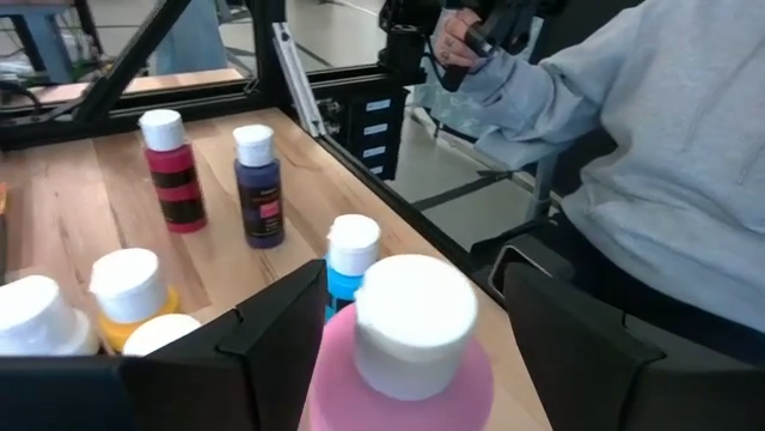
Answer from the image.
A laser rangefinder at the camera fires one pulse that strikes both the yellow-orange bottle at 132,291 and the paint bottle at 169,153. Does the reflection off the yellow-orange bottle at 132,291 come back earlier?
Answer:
yes
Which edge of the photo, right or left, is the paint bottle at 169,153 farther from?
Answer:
right
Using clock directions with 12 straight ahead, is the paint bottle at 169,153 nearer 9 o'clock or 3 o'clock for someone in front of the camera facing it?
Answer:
3 o'clock
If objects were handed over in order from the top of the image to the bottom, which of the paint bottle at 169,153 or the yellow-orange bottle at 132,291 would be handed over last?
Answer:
the yellow-orange bottle
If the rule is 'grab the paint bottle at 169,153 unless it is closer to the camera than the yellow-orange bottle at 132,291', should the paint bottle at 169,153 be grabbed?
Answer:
yes
